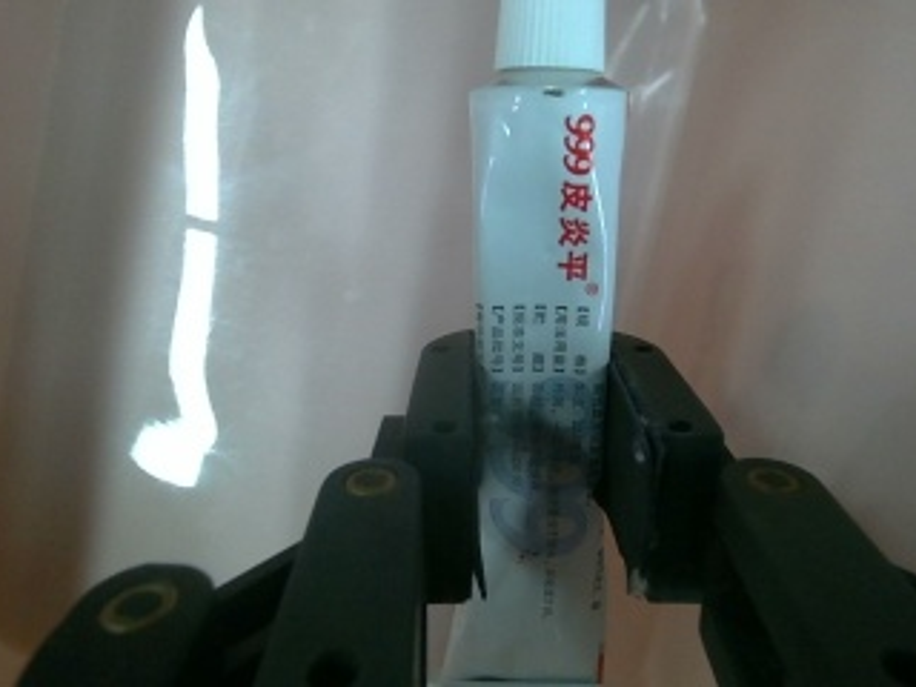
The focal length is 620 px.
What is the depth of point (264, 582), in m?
0.066
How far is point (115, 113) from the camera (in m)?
0.135
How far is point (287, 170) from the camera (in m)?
0.145
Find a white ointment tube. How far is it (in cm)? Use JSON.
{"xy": [545, 241], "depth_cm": 9.0}
